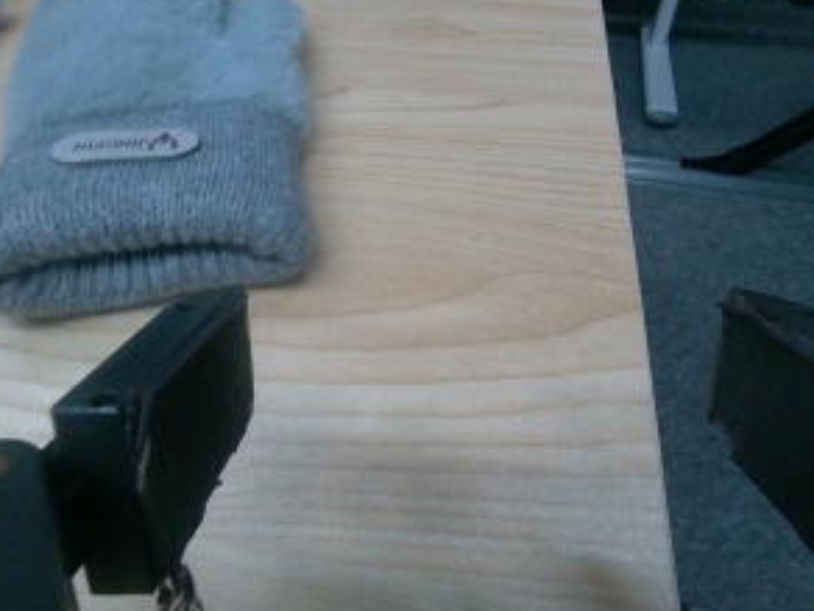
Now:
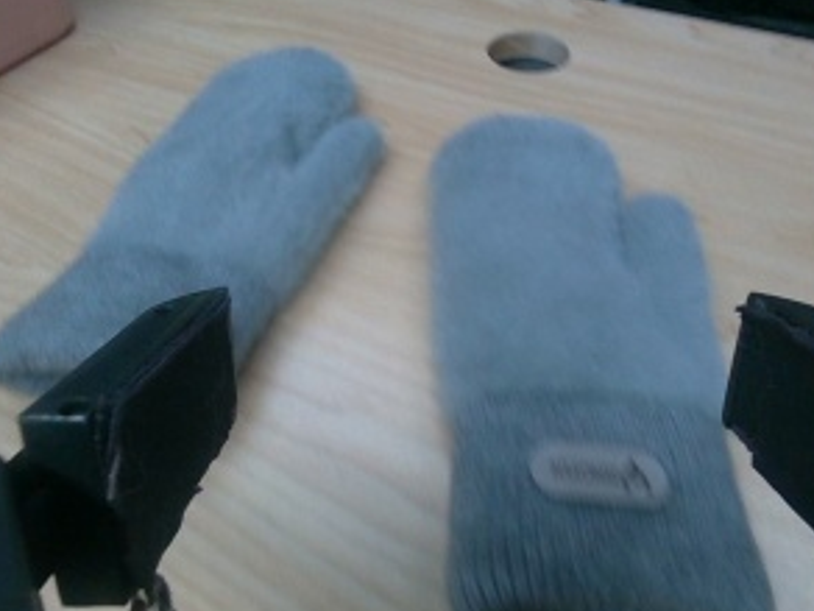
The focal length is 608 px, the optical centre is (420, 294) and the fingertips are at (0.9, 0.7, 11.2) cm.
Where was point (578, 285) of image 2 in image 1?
[144, 32]
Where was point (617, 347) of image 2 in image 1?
[175, 68]
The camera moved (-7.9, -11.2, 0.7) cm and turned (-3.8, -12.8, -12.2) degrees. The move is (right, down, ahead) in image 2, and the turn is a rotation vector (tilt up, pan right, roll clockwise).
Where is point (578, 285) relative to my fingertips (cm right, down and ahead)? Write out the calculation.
In image 1: (144, 32)
Lens distortion: small
With the camera's turn undone = (144, 32) rotated by (3.8, 12.8, 12.2) degrees = (350, -36)
Shift in y = -36 - 285 = -321 px
Pixels from centre = -36 - 294 = -330 px
Depth = (focal length * move down - pixels from centre * move ahead) / shift = (608 * (-11.2) - (-330) * 0.7) / (-321) = (-6809.6 - (-231)) / (-321) = -6578.6 / (-321) = 20.5 cm
Right of the camera = (x - centre x) * depth / focal length = (578 - 420) * 20.5 / 608 = 5.3 cm
Down from the camera = (y - centre y) * depth / focal length = (285 - 294) * 20.5 / 608 = -0.3 cm
Offset = (right, down, depth) - fingertips = (5.3, -0.3, 20.5) - (0.9, 0.7, 11.2) = (4.4, -1.0, 9.3) cm
Between the fingers? no
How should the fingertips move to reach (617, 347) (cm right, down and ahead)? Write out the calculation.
In image 1: (175, 68)
Lens distortion: small
With the camera's turn undone = (175, 68) rotated by (3.8, 12.8, 12.2) degrees = (371, 3)
Shift in y = 3 - 347 = -344 px
Pixels from centre = 3 - 294 = -291 px
Depth = (focal length * move down - pixels from centre * move ahead) / shift = (608 * (-11.2) - (-291) * 0.7) / (-344) = (-6809.6 - (-203.7)) / (-344) = -6605.9 / (-344) = 19.2 cm
Right of the camera = (x - centre x) * depth / focal length = (617 - 420) * 19.2 / 608 = 6.2 cm
Down from the camera = (y - centre y) * depth / focal length = (347 - 294) * 19.2 / 608 = 1.7 cm
Offset = (right, down, depth) - fingertips = (6.2, 1.7, 19.2) - (0.9, 0.7, 11.2) = (5.3, 1.0, 8.0) cm
Between the fingers? no
